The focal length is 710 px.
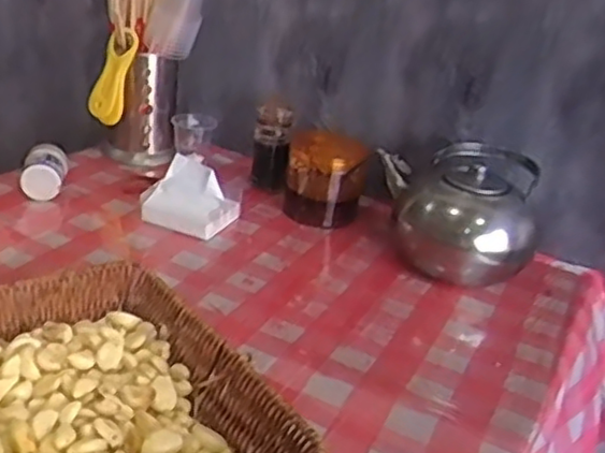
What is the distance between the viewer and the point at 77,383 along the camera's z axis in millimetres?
522

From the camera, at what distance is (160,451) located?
0.483 meters

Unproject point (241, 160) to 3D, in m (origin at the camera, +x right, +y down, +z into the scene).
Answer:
(-0.096, -0.103, 1.110)

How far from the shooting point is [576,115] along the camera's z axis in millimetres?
938

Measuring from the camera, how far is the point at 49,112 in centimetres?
132.1

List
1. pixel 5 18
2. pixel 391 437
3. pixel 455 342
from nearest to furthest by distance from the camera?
pixel 391 437, pixel 455 342, pixel 5 18

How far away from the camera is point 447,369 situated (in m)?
0.698

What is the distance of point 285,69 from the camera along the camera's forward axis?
104.5 cm

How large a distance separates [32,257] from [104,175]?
8.79 inches

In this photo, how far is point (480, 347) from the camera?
74.7cm

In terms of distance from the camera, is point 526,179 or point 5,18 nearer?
point 526,179

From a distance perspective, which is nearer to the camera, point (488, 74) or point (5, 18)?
point (488, 74)

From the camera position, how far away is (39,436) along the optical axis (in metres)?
0.477

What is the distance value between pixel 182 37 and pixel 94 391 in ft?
1.930

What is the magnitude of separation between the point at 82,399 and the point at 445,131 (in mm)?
646

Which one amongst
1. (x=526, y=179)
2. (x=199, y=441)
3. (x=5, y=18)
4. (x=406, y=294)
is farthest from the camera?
(x=5, y=18)

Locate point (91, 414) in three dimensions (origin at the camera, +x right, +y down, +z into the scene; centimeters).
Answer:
(-15.0, 13.4, 50.0)

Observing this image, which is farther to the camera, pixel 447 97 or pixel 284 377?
pixel 447 97

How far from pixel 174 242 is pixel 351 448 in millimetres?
368

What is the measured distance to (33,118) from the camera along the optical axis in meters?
1.348

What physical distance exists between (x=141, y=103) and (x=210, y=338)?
55.2 centimetres

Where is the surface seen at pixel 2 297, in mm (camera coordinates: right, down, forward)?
(-248, 59, 579)

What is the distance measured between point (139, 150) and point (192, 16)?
22.1cm
